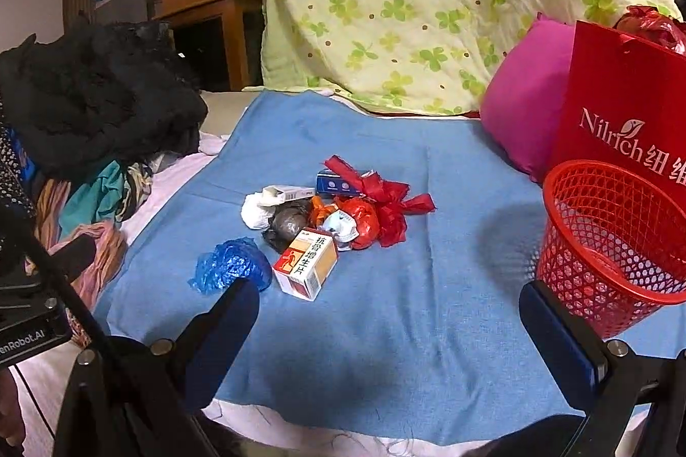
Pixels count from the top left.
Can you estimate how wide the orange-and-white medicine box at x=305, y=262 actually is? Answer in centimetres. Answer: 6.1cm.
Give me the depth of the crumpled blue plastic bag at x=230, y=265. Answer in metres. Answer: 0.329m.
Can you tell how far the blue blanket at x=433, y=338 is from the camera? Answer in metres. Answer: 0.311m.
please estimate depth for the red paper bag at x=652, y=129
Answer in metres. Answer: 0.308m.
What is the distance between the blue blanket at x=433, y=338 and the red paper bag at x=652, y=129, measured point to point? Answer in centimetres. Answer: 39.9cm.
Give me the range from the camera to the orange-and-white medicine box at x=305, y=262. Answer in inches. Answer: 13.8in.
